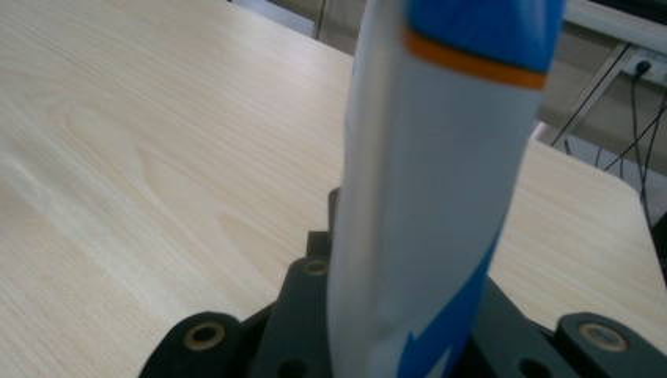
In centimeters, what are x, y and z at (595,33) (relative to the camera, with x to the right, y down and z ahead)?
(93.6, -55.2, 121.0)

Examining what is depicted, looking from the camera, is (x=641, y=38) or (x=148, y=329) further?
(x=641, y=38)

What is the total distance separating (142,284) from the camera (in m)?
0.164

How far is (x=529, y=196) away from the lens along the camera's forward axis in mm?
312

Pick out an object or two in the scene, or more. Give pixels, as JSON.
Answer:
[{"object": "orange band", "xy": [472, 66]}]

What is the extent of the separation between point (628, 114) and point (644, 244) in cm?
130.5

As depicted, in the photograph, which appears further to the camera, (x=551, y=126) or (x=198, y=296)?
(x=551, y=126)

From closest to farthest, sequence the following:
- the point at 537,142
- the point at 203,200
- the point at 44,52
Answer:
the point at 203,200, the point at 44,52, the point at 537,142

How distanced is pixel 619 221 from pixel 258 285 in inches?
13.26

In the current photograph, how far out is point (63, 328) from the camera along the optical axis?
0.142m

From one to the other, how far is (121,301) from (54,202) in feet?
0.259

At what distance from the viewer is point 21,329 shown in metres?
0.138

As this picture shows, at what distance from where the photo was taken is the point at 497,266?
23.3 centimetres

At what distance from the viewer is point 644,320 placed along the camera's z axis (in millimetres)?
228

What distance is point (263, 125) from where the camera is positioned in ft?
0.978

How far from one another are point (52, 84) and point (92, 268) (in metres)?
0.196

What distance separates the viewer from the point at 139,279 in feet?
0.544

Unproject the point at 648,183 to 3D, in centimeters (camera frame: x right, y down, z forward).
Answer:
(125.1, -2.1, 134.4)
